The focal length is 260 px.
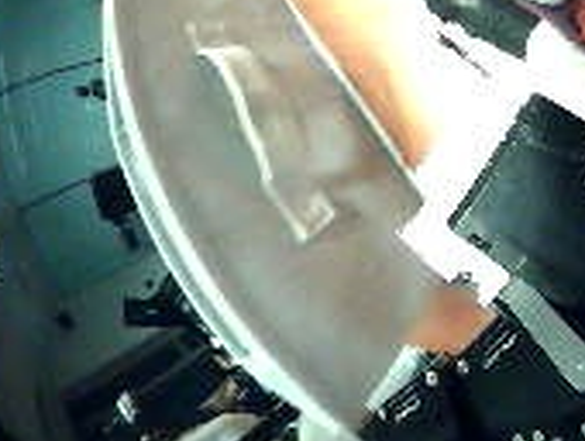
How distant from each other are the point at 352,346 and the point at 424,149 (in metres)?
0.14

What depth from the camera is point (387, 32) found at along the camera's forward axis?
145 mm

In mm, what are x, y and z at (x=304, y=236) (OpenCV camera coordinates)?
(6, 8, 139)

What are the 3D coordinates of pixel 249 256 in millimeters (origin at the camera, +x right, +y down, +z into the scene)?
(-20, 17, 124)

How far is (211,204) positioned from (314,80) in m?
0.12

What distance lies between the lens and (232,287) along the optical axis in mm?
117

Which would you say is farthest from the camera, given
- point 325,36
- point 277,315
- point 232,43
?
point 325,36

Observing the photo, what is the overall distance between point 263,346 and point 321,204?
78 mm

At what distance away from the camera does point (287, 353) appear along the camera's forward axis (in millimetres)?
117

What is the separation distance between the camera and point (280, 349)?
116 mm

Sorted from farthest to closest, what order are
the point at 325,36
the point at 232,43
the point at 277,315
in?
the point at 325,36 > the point at 232,43 > the point at 277,315

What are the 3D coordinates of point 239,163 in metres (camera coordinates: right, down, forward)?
(-0.028, -0.028, 0.134)

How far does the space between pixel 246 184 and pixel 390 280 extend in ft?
0.32

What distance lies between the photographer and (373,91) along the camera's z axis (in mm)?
180

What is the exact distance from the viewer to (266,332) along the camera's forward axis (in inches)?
4.60

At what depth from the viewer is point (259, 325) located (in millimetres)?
116

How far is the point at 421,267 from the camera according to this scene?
163 millimetres

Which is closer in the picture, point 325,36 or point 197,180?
point 197,180

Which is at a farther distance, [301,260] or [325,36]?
[325,36]

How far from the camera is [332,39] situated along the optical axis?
0.607ft

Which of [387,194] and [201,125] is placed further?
[387,194]

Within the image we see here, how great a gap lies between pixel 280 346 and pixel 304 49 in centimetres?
20.6

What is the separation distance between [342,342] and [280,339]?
1.24 inches
